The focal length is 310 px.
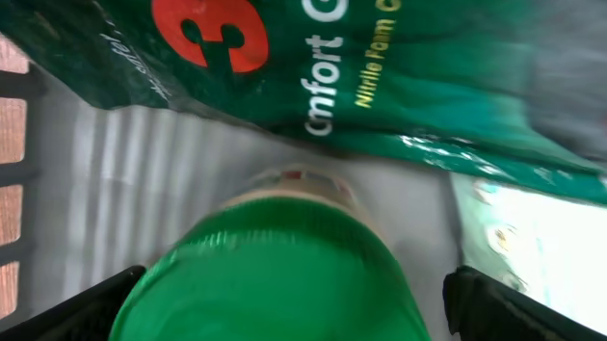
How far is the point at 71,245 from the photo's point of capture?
14.9 centimetres

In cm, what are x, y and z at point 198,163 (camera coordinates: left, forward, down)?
(4.7, 14.1, -0.3)

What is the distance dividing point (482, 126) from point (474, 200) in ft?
0.133

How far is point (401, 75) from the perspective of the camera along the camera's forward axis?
77 mm

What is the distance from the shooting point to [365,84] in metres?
0.083

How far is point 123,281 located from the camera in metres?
0.082

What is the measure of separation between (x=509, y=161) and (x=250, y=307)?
87mm

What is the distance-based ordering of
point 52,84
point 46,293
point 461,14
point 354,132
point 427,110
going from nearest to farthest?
point 461,14 < point 427,110 < point 354,132 < point 52,84 < point 46,293

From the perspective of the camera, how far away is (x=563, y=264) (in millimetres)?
105

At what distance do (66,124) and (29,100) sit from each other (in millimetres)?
16

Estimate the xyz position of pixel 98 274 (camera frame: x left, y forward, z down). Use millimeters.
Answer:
(101, 153, 51)

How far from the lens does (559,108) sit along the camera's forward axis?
7.2 cm

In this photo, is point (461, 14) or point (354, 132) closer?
point (461, 14)

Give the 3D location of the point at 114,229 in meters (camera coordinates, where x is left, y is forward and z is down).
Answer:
(0.091, 0.149, 0.028)

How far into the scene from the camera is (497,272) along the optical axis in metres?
0.115

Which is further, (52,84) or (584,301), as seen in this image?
(52,84)

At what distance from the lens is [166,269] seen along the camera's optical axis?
58mm

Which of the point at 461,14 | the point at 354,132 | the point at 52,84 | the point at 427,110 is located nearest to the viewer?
the point at 461,14

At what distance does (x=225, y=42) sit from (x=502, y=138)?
0.261 ft

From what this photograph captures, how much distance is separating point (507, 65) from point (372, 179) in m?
0.076

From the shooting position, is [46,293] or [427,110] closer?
[427,110]

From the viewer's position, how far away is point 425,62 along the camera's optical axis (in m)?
0.071
